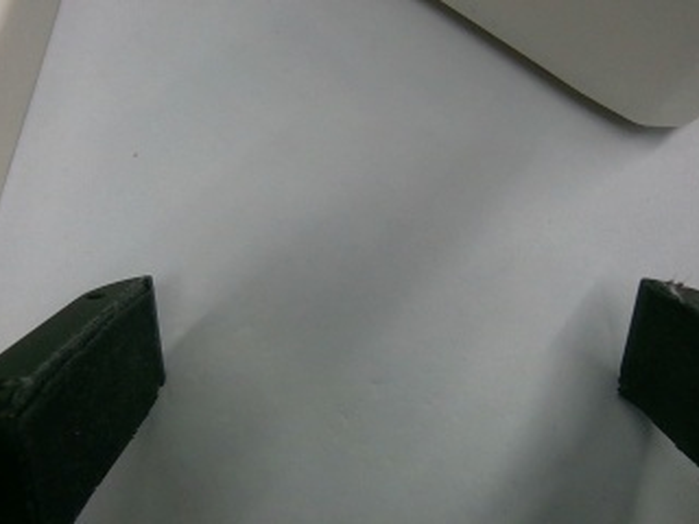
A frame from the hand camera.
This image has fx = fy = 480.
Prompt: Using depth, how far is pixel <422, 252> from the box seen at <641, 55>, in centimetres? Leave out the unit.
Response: 6.6

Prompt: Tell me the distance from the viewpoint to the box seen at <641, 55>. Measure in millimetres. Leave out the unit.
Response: 106

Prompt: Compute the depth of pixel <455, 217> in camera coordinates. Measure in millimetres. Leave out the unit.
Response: 114

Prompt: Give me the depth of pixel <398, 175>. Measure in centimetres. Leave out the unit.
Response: 11.9

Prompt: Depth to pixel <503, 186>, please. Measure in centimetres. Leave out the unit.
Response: 11.8

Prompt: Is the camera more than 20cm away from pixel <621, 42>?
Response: no

